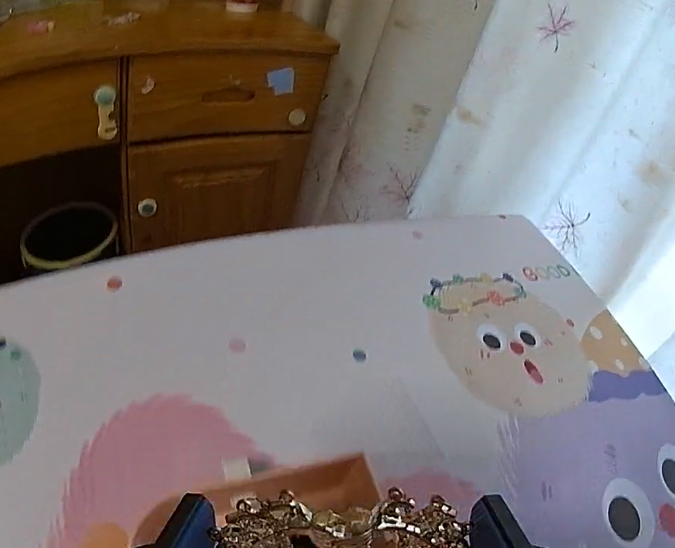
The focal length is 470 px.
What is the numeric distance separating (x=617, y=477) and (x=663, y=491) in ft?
0.219

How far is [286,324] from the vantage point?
0.351 m

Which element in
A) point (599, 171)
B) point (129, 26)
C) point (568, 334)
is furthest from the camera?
point (129, 26)

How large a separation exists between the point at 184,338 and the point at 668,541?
0.435 metres

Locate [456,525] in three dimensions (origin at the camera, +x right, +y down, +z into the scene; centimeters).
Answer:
(3.1, 6.3, 10.6)

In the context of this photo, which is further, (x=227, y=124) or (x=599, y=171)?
(x=227, y=124)

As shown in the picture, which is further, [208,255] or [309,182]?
[309,182]

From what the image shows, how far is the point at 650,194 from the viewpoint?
0.414 metres

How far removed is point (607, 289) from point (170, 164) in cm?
68.0

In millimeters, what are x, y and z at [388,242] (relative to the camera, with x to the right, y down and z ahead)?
(49, -32, 458)

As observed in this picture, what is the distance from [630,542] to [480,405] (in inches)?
6.86

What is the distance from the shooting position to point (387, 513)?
10.7 centimetres

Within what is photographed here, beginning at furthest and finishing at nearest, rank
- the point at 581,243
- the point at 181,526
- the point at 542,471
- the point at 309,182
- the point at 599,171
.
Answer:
the point at 309,182 > the point at 581,243 > the point at 599,171 > the point at 542,471 > the point at 181,526

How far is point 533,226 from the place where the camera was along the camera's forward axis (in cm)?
57.8

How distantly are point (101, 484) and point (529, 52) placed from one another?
57.3cm

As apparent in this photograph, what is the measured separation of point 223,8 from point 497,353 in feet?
2.692

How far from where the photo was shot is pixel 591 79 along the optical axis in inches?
18.62

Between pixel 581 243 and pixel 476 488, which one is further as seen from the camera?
pixel 581 243

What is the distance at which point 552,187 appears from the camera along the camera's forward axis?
550 millimetres

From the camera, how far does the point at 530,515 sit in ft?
0.915

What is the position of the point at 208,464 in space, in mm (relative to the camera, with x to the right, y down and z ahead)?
(-78, 111, 257)

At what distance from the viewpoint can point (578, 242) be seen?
20.52 inches

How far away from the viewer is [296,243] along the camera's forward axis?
424 mm
